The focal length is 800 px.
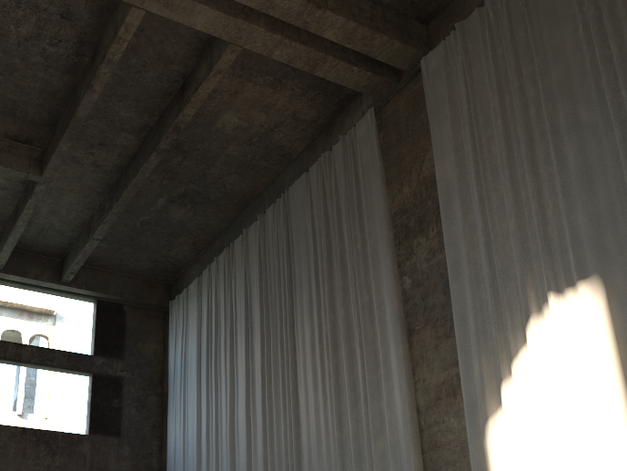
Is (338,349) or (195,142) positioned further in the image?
(195,142)

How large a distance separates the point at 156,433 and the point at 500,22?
11.1 metres

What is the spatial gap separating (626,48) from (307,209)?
19.7 ft

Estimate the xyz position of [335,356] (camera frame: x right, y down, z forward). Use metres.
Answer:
(0.32, 1.77, 11.62)

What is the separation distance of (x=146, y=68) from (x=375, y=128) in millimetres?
3563

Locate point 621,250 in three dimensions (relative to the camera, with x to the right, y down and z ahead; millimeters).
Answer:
(2947, 164, 7905)

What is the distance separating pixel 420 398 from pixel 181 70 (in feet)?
20.2

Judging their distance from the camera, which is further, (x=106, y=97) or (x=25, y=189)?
(x=25, y=189)

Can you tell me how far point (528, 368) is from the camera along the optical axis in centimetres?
855

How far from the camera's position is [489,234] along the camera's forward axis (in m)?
9.56

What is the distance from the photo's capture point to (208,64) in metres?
11.9

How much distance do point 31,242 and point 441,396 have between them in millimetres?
10297

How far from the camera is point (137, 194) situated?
50.1 feet

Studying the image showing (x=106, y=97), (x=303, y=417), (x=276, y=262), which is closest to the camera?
(x=303, y=417)

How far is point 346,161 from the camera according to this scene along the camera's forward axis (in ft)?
41.5

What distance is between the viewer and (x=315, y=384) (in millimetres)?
11899

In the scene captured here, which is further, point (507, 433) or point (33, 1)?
point (33, 1)

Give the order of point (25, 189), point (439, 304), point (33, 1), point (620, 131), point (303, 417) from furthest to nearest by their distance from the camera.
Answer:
1. point (25, 189)
2. point (303, 417)
3. point (33, 1)
4. point (439, 304)
5. point (620, 131)

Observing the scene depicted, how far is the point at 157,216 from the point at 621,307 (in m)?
10.3

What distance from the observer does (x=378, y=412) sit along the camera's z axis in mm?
10474

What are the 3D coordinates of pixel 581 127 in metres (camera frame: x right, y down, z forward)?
(2.80, -1.11, 8.77)

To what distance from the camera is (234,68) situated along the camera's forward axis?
12499 millimetres

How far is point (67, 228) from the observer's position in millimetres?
16150
